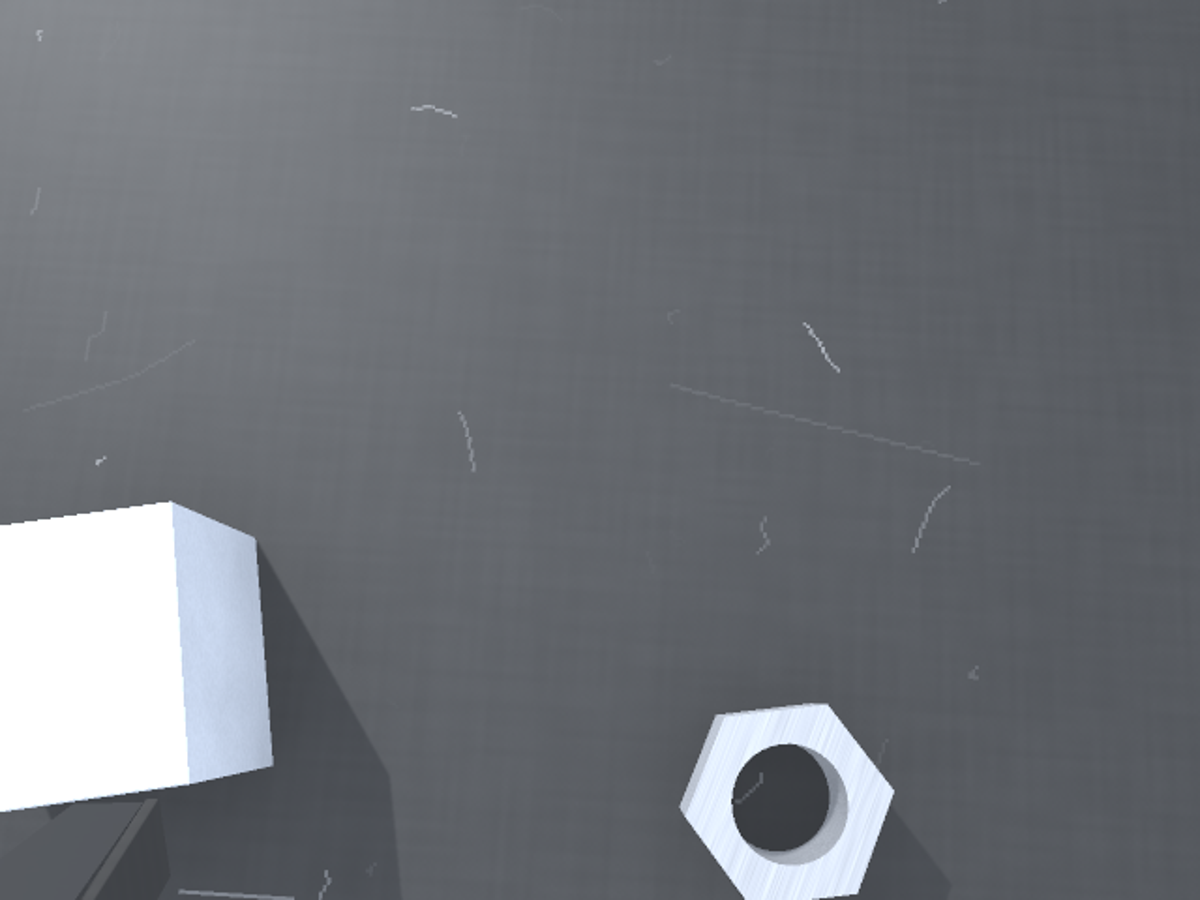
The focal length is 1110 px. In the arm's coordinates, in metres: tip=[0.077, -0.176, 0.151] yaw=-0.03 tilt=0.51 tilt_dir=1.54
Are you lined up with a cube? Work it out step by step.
Cube: pixel (128, 655)
Where the gripper would land: (648, 756)
Error right in the image: about -0.083 m
Error up in the image: about 0.020 m
Image right, in the arm's axes = (cos(yaw), sin(yaw)) = (cos(-0.03), sin(-0.03)) = (1.000, -0.030)
Image up, in the arm's axes = (-sin(yaw), cos(yaw)) = (0.030, 1.000)
Move = error right * image right + error up * image up = -0.083 * (1.000, -0.030) + 0.020 * (0.030, 1.000) = (-0.082, 0.022) m
Goal = tip + move = (0.077, -0.176) + (-0.082, 0.022) = (-0.005, -0.154) m
Distance to move = sqrt((-0.082)^2 + 0.022^2) = 0.085 m
Lined up (within 0.02 m)? 0.085 >= 0.02, so no
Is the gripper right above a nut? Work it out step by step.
Nut: pixel (840, 827)
Where the gripper would land: (648, 756)
Error right in the image: about 0.033 m
Error up in the image: about -0.011 m
Image right, in the arm's axes = (cos(yaw), sin(yaw)) = (cos(-0.03), sin(-0.03)) = (1.000, -0.030)
Image up, in the arm's axes = (-sin(yaw), cos(yaw)) = (0.030, 1.000)
Move = error right * image right + error up * image up = 0.033 * (1.000, -0.030) + (-0.011) * (0.030, 1.000) = (0.033, -0.012) m
Goal = tip + move = (0.077, -0.176) + (0.033, -0.012) = (0.110, -0.188) m
Distance to move = sqrt(0.033^2 + (-0.012)^2) = 0.035 m
Lined up (within 0.02 m)? 0.035 >= 0.02, so no
